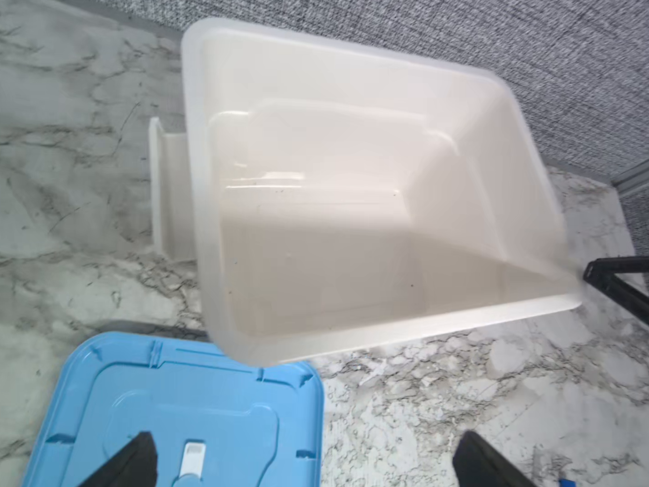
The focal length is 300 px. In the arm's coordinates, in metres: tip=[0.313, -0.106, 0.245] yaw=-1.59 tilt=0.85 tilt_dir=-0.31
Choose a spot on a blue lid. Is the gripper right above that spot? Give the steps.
Blue lid: at (223, 411)
Where the gripper would land: (228, 410)
Error right in the image: about -0.004 m
Error up in the image: about -0.001 m
Image right, in the arm's axes = (cos(yaw), sin(yaw)) = (cos(-1.59), sin(-1.59)) = (-0.019, -1.000)
Image up, in the arm's axes = (-sin(yaw), cos(yaw)) = (1.000, -0.019)
Move = error right * image right + error up * image up = -0.004 * (-0.019, -1.000) + (-0.001) * (1.000, -0.019) = (-0.001, 0.004) m
New position = tip + move = (0.313, -0.106) + (-0.001, 0.004) = (0.312, -0.102) m
Distance to move = sqrt((-0.001)^2 + 0.004^2) = 0.004 m
Lined up (within 0.02 m)? 0.004 < 0.02, so yes
